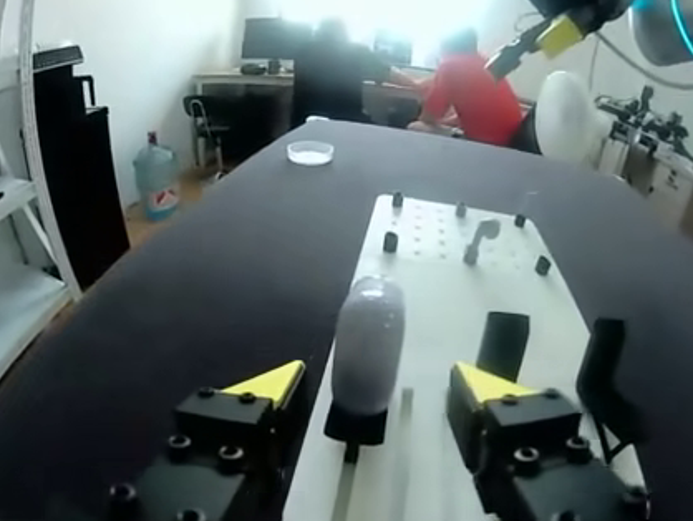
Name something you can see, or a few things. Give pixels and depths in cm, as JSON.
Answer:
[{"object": "case", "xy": [365, 345], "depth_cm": 11.0}]

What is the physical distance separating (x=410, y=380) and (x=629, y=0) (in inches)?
18.38

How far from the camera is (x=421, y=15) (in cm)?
216.0

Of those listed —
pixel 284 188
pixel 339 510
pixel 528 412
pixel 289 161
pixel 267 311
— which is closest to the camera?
pixel 528 412

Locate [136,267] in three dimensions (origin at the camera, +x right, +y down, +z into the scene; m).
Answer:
(-0.154, 0.008, 0.223)

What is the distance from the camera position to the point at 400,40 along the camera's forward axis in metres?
2.173

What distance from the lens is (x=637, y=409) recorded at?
0.131 metres

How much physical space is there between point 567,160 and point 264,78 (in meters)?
1.832

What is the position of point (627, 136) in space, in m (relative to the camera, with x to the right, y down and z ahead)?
(1.777, -0.762, 1.581)

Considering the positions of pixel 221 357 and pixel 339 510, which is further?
pixel 221 357

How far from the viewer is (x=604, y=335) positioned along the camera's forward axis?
0.443ft

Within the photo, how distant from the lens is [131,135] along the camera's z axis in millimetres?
1699

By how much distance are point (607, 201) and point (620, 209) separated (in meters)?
0.032

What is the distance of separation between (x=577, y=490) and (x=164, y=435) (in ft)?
0.493

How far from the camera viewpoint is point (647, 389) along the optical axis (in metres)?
0.141

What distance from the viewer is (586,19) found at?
0.190 m

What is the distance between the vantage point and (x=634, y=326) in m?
0.190

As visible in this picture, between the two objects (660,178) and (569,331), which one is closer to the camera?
(569,331)
